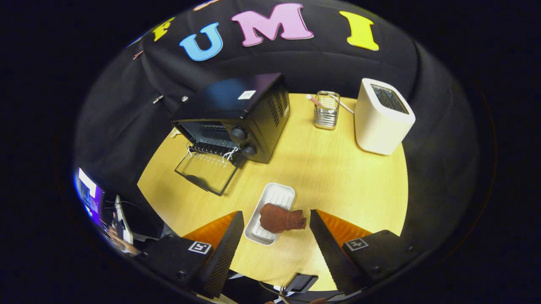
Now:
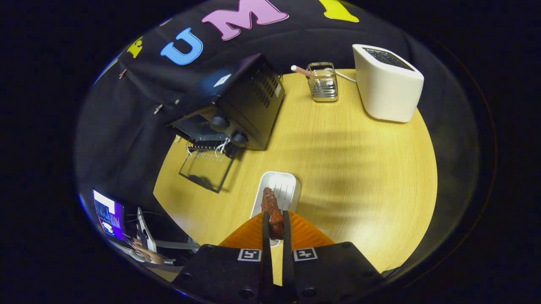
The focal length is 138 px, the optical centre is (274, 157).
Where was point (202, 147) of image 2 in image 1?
[203, 149]
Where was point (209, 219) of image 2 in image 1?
[202, 219]
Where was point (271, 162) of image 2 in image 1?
[271, 175]
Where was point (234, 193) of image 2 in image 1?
[233, 197]
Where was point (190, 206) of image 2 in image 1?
[182, 204]
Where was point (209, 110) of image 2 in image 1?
[233, 122]
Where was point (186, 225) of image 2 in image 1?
[175, 223]
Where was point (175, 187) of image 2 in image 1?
[164, 182]
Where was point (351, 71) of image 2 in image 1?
[352, 101]
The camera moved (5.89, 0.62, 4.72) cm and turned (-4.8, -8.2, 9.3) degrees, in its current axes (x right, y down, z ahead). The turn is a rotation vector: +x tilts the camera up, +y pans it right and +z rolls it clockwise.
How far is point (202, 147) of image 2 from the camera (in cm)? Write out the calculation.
In image 1: (203, 149)
Lens distortion: too large to triangulate
Estimated depth ~ 44.1 cm
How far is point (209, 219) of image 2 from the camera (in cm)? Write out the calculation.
In image 1: (202, 219)
Lens distortion: too large to triangulate
Estimated depth ~ 33.9 cm
